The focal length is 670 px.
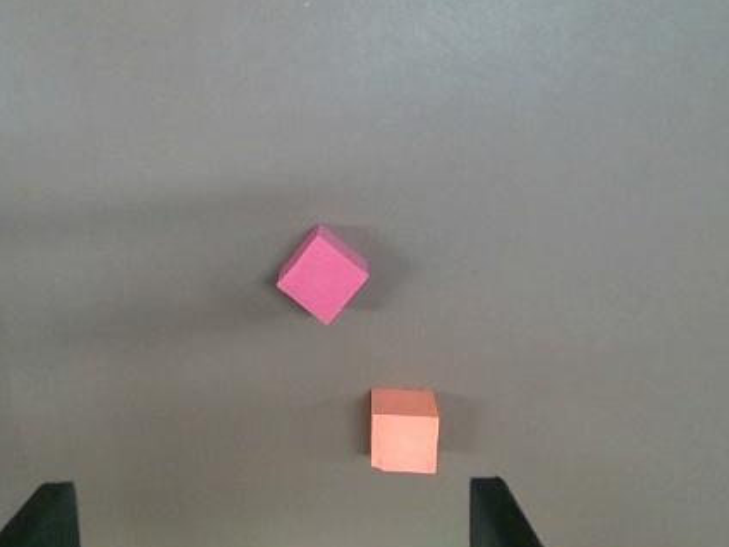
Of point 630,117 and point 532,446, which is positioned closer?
point 630,117

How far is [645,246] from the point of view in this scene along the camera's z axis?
65.1 cm

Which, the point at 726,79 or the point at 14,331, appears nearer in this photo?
the point at 726,79

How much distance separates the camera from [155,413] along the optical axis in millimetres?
687

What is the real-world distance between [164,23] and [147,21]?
0.63 inches

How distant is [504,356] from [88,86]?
0.48 meters

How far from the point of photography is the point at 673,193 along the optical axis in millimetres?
638

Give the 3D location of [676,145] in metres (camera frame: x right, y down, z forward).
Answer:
(0.287, -0.119, 0.626)

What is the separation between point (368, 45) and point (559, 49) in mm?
171

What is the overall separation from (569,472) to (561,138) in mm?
345

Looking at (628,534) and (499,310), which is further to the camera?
(628,534)

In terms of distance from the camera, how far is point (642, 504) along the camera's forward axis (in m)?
0.73

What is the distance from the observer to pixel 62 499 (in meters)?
0.15

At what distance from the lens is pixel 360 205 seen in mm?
634

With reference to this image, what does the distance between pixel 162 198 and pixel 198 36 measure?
0.508 ft

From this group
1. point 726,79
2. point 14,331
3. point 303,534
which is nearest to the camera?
point 726,79

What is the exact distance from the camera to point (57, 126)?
0.61m

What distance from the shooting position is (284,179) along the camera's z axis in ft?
2.05

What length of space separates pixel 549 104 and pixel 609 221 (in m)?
0.13

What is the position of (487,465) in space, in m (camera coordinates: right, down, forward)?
(0.127, 0.199, 0.710)

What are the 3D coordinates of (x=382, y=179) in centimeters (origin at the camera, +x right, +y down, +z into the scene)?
(1.6, -8.9, 62.8)

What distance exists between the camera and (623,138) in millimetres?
623

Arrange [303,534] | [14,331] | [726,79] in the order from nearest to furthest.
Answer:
1. [726,79]
2. [14,331]
3. [303,534]
